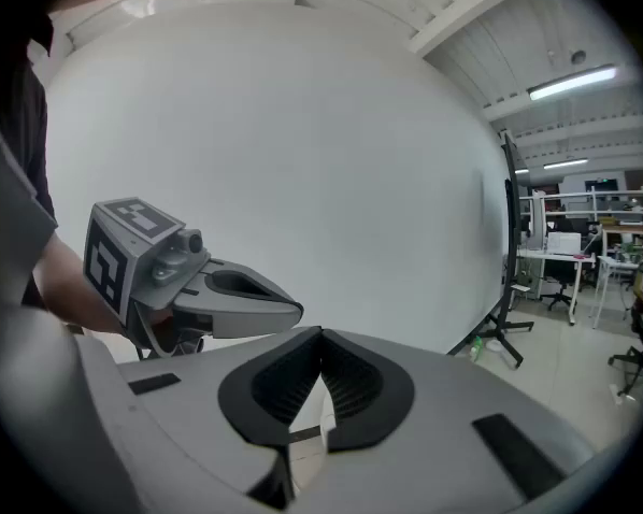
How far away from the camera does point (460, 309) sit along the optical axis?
100.0 centimetres

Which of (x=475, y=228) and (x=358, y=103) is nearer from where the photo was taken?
(x=358, y=103)

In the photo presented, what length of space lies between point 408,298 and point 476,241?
940 millimetres

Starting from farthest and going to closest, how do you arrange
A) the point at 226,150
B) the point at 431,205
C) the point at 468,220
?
the point at 468,220 → the point at 431,205 → the point at 226,150

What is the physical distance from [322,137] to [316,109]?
14.1cm

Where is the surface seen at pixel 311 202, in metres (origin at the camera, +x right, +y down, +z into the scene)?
(-0.038, -0.198, 0.572)

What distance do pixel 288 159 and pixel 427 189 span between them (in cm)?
75.5

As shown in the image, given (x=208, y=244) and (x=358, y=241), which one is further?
(x=358, y=241)

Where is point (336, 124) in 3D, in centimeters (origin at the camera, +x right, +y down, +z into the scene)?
(5.7, -56.1, 56.5)

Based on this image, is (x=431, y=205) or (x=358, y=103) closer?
(x=358, y=103)

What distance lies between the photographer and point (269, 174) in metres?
0.52

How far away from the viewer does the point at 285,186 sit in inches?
21.13

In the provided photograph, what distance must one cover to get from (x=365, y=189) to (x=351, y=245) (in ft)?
0.81

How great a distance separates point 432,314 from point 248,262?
1.05 m

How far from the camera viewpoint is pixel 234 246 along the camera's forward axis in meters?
0.51

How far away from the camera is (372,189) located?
650mm

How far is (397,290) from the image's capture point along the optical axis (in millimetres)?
742

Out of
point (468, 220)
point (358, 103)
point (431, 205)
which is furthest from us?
point (468, 220)

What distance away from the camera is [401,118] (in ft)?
2.21

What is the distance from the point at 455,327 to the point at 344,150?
4.731 feet

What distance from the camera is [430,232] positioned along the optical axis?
0.80m

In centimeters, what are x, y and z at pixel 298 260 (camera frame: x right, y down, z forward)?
(-8.3, 1.4, 57.7)

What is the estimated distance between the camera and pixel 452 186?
0.85 m
